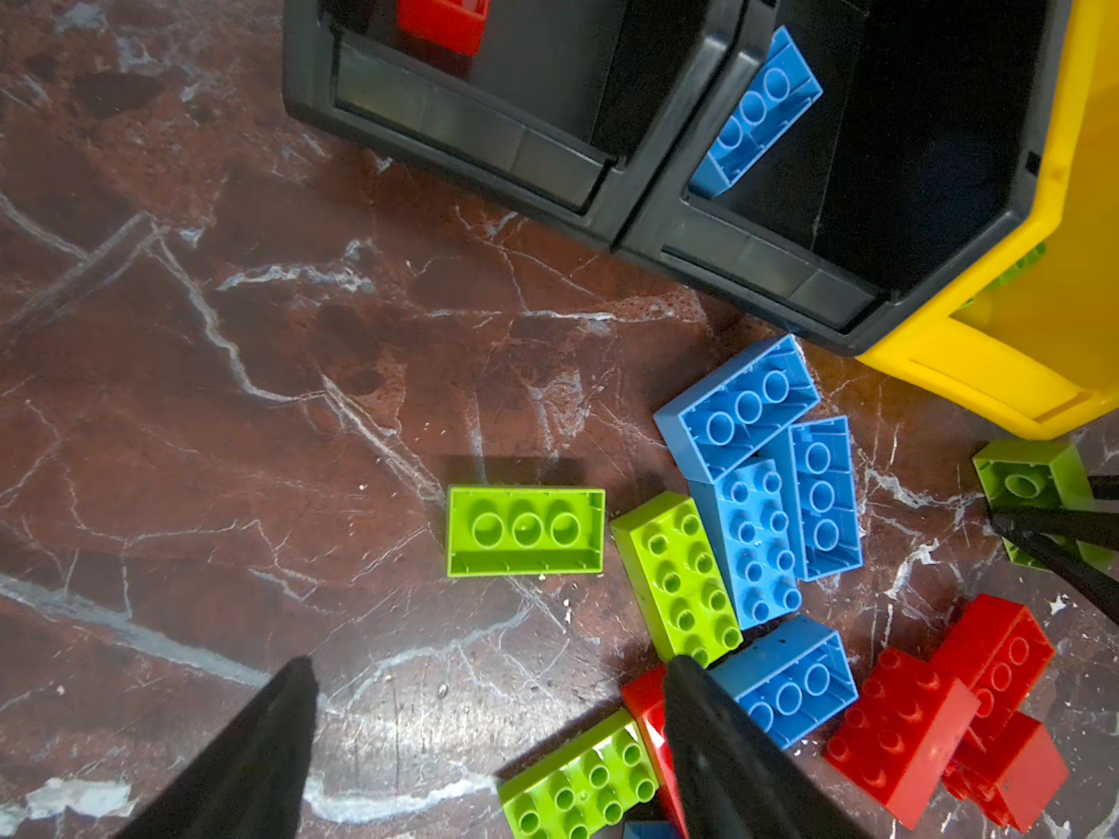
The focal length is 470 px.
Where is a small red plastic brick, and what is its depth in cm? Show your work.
Pixel: (892, 747)
Edges: (867, 792), (935, 670)
Span in pixels = √((935 - 867)² + (792 - 670)²) = 140 px
Physical span ≈ 6.1 cm
Distance = focal length · physical span / span in pixels = 470 · 6.1 / 140 = 20.5 cm
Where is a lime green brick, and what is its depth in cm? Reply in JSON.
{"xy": [659, 534], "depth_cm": 18.8}
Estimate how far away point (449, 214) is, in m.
0.19
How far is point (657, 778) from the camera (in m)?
0.20
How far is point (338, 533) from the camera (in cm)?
18.2
